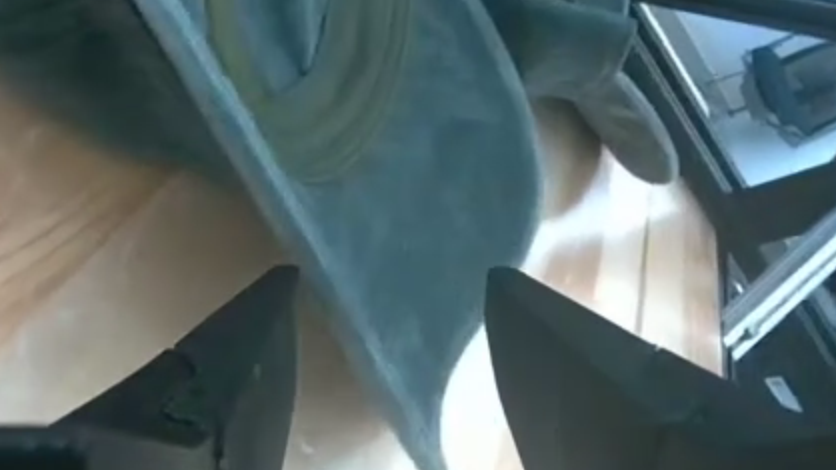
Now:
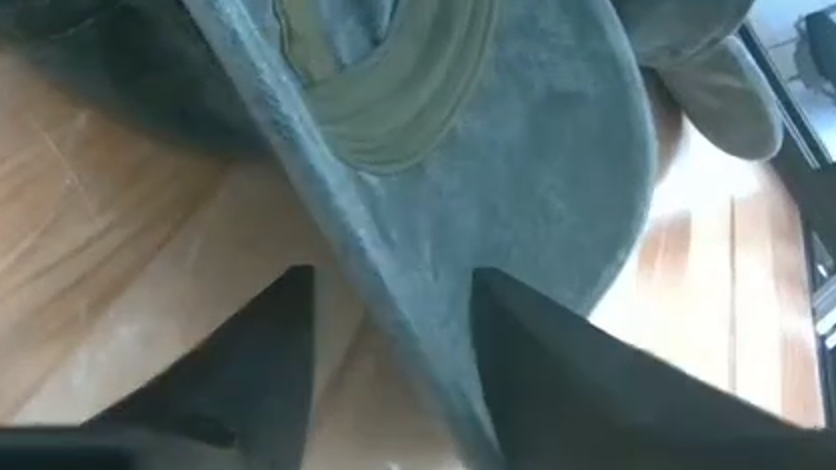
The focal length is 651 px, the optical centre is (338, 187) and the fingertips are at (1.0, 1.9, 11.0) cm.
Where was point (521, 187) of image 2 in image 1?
[428, 201]
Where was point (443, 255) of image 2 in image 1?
[362, 257]
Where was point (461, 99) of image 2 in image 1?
[375, 124]
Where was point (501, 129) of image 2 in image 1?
[410, 151]
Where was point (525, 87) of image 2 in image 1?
[431, 115]
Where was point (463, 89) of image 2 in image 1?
[377, 115]
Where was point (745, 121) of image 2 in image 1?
[645, 148]
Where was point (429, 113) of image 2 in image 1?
[348, 135]
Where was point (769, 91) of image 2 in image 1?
[660, 123]
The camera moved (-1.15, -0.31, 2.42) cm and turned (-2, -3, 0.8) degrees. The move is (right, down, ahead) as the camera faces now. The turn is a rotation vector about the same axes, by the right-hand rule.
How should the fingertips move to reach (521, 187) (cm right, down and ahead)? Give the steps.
Same point in image 1: (428, 201)
Lens distortion: small
With the camera's turn undone = (428, 201) rotated by (2, 3, -0.8) degrees = (463, 177)
Shift in x = 463 - 521 = -58 px
Pixels from centre = 463 - 338 = 125 px
Depth = (focal length * move right - pixels from centre * move ahead) / shift = (651 * (-1.15) - 125 * 2.42) / (-58) = (-748.65 - 302.5) / (-58) = -1051.15 / (-58) = 18.1 cm
Right of the camera = (x - centre x) * depth / focal length = (521 - 338) * 18.1 / 651 = 5.1 cm
Down from the camera = (y - centre y) * depth / focal length = (187 - 187) * 18.1 / 651 = 0.0 cm
From the fingertips = (right, down, depth) - fingertips = (5.1, 0.0, 18.1) - (1.0, 1.9, 11.0) = (4.1, -1.9, 7.1) cm
Between the fingers? no
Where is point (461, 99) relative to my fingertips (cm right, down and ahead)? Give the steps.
Same point in image 1: (375, 124)
Lens distortion: small
With the camera's turn undone = (375, 124) rotated by (2, 3, -0.8) degrees = (408, 100)
Shift in x = 408 - 461 = -53 px
Pixels from centre = 408 - 338 = 70 px
Depth = (focal length * move right - pixels from centre * move ahead) / shift = (651 * (-1.15) - 70 * 2.42) / (-53) = (-748.65 - 169.4) / (-53) = -918.05 / (-53) = 17.3 cm
Right of the camera = (x - centre x) * depth / focal length = (461 - 338) * 17.3 / 651 = 3.3 cm
Down from the camera = (y - centre y) * depth / focal length = (99 - 187) * 17.3 / 651 = -2.3 cm
From the fingertips = (right, down, depth) - fingertips = (3.3, -2.3, 17.3) - (1.0, 1.9, 11.0) = (2.3, -4.2, 6.3) cm
Between the fingers? no
